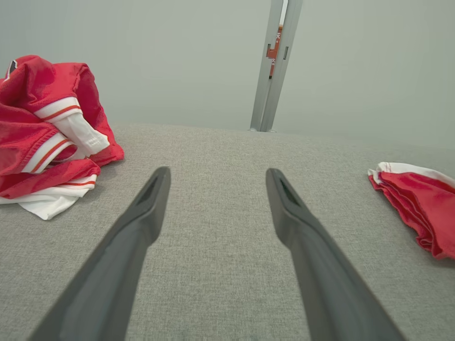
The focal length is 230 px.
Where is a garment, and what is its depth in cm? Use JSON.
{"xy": [45, 143], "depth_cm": 22.9}
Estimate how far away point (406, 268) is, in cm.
21.3
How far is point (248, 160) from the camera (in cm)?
34.9
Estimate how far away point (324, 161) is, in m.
0.365
